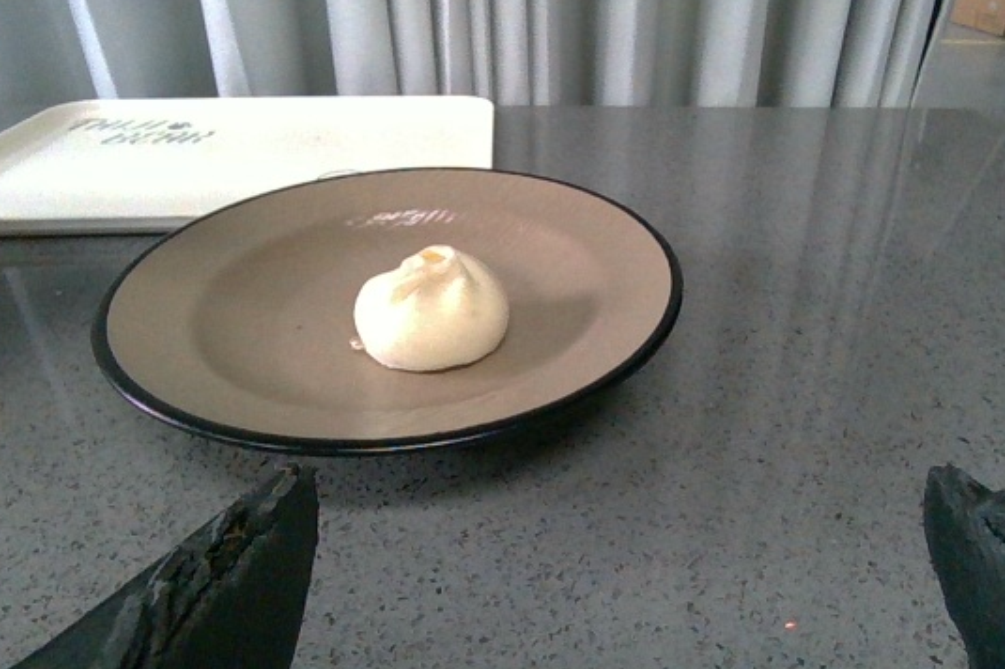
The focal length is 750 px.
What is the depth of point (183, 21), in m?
0.709
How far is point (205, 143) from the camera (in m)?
0.595
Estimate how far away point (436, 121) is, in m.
0.643
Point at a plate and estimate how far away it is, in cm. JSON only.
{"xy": [224, 333], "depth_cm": 30.0}
